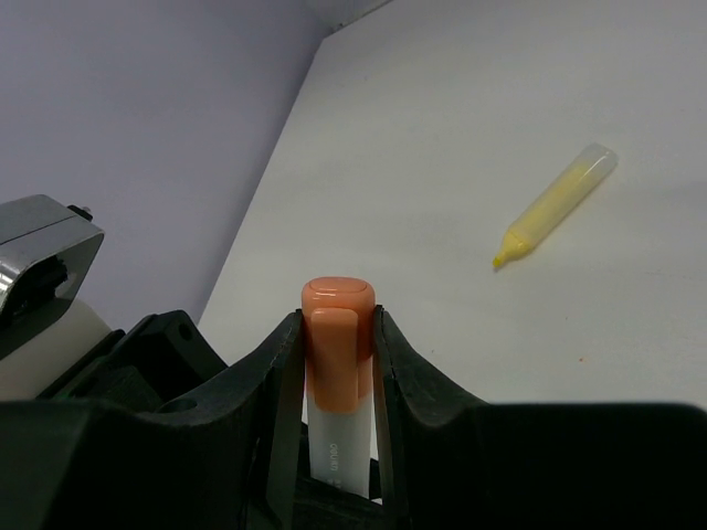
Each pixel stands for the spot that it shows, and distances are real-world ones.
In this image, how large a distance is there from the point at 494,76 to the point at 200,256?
475mm

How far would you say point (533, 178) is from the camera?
31.5 centimetres

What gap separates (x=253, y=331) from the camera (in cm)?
51.7

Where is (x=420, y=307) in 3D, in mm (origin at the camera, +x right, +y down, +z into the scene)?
(51, 31, 346)

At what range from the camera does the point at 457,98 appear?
0.41 m

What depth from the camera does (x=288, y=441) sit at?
102 millimetres

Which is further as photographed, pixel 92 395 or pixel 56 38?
pixel 56 38

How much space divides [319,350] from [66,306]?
0.09 meters

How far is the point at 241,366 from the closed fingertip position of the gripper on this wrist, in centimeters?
5.4

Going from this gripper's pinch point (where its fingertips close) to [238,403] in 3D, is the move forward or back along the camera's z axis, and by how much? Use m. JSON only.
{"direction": "back", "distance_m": 0.073}

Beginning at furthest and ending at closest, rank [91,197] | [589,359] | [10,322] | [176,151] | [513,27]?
[176,151], [91,197], [513,27], [589,359], [10,322]

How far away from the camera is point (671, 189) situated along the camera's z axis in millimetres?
245

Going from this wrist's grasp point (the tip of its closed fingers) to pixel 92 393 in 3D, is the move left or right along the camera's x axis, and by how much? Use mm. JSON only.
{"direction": "left", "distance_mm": 80}

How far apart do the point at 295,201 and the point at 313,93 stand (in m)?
0.20

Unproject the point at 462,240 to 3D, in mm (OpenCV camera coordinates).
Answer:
(83, -22, 341)

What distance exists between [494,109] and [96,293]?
1.753 feet

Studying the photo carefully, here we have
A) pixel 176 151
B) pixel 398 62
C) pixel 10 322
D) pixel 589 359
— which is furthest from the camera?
pixel 176 151

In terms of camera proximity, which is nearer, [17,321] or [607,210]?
[17,321]

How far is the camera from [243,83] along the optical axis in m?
0.68

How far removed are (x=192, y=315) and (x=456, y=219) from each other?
1.513 feet

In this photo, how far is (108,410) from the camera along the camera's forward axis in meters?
0.04

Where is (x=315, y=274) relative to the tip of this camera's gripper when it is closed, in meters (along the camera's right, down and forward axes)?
(-0.038, -0.013, 0.320)

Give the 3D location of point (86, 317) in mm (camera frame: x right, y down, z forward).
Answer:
(-101, 19, 163)

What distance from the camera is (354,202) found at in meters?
0.47

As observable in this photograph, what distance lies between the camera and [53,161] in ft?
1.75

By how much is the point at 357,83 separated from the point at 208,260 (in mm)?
337

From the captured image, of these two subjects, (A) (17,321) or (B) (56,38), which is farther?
(B) (56,38)
